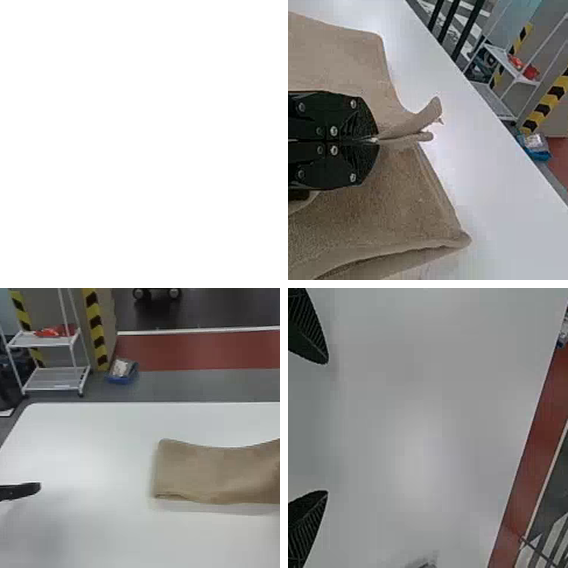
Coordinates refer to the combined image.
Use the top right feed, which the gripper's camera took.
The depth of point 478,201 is thirty-two centimetres.
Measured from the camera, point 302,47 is forty centimetres away.
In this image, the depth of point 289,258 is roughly twenty centimetres.
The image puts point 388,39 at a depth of fifty-eight centimetres.
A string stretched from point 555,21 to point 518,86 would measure sixty-two centimetres.
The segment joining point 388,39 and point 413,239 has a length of forty-seven centimetres.
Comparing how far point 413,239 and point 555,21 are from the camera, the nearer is point 413,239.
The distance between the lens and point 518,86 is two hundred twenty-six centimetres.
